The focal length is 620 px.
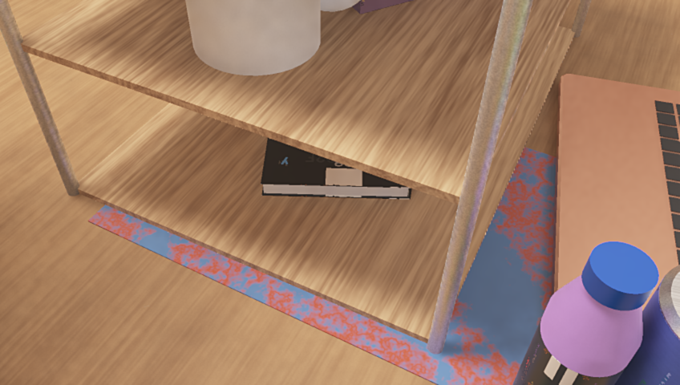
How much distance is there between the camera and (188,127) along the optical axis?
561 millimetres

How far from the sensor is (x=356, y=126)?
35.5 centimetres

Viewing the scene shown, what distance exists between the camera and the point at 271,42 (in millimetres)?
374

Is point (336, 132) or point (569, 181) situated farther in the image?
point (569, 181)

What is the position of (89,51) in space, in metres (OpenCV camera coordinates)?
(-0.162, -0.091, 0.404)

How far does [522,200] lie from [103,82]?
0.415 meters

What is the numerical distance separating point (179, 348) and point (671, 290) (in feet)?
0.962

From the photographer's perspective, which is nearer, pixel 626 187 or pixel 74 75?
pixel 626 187

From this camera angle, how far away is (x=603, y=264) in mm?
283

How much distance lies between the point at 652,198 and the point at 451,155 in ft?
0.817

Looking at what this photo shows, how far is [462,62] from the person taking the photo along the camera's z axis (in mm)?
403

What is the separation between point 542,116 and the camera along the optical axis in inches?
23.35

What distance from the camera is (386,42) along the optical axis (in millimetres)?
419

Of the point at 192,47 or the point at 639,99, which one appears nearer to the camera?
the point at 192,47

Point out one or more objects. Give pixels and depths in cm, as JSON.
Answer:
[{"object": "bottle", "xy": [592, 321], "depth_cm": 29.0}]

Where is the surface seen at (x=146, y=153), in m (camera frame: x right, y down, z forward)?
(-0.166, -0.033, 0.535)

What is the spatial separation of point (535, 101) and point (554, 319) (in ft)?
1.103

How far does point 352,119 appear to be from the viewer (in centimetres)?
35.9
